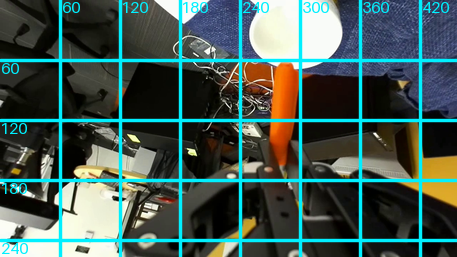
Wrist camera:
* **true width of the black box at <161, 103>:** 0.55 m
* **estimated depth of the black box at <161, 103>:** 1.63 m
